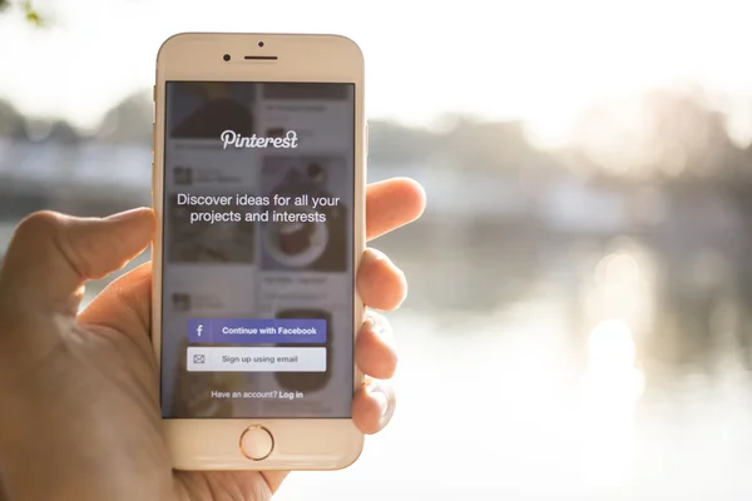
What's the depth to the white iphone located at (258, 248)? A rough figure will do.
Answer: 406 mm
Not the pixel distance, the real one: how far is the spot at pixel (357, 303) from the white iphone located at (258, 248)? A rough figure will do.
Answer: 36 mm
Find the depth of the spot at pixel (351, 405). A rough figure will do.
Answer: 403 mm
Now find how far the spot at pixel (360, 412) is from the spot at pixel (351, 405). A rough figure will do.
Answer: 7 mm
